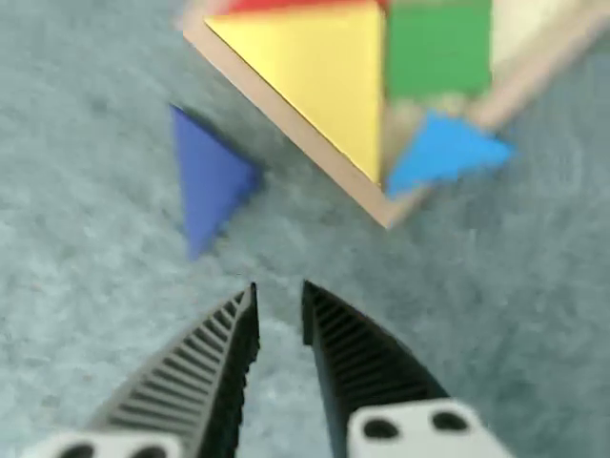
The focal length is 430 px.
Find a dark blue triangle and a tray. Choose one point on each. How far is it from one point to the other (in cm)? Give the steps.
Dark blue triangle: pixel (209, 176), depth ≈ 17.6 cm
Tray: pixel (283, 114), depth ≈ 17.1 cm
Gap across the image ≈ 3.9 cm
Depth gap = 17.6 − 17.1 = 0.5 cm
Distance = √(gap across the image² + depth gap²) = √(3.9² + 0.5²) = 3.9 cm
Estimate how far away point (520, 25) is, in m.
0.15
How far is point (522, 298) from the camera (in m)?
0.16
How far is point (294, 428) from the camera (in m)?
0.18
